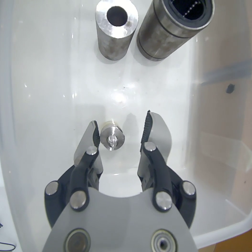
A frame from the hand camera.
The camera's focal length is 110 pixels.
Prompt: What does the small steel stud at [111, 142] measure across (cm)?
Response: Around 2.7 cm across.

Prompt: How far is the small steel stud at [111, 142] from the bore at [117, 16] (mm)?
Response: They're about 116 mm apart.

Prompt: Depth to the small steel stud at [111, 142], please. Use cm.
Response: The camera is 11.1 cm from the small steel stud at [111, 142].

